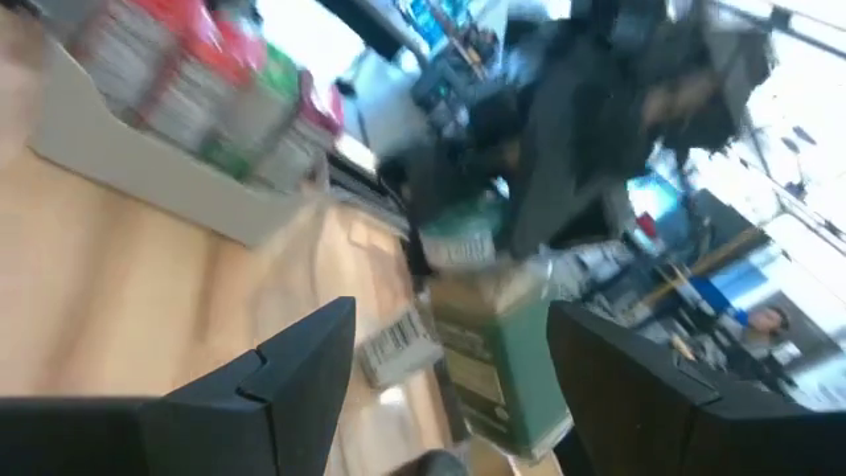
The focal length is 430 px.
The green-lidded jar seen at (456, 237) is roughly 1.5 inches across.
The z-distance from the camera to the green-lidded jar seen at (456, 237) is 7.3 inches.
